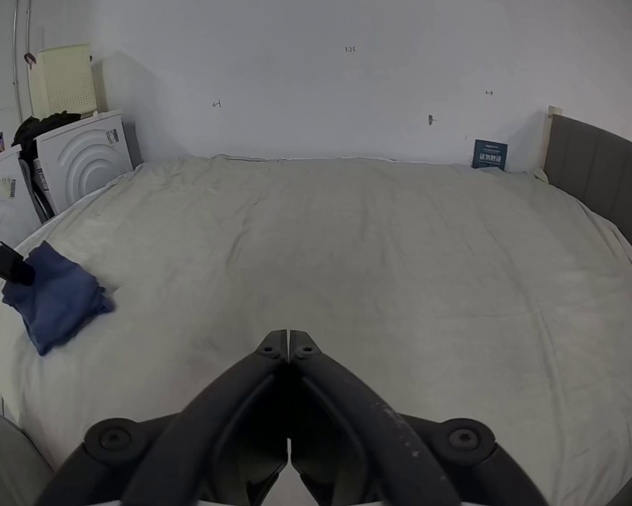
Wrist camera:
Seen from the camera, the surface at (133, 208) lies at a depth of 0.616m.
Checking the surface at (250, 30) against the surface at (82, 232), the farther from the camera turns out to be the surface at (250, 30).
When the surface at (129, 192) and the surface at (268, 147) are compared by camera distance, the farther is the surface at (268, 147).
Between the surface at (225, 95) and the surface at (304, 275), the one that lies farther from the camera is the surface at (225, 95).
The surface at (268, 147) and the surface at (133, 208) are 0.678m apart.
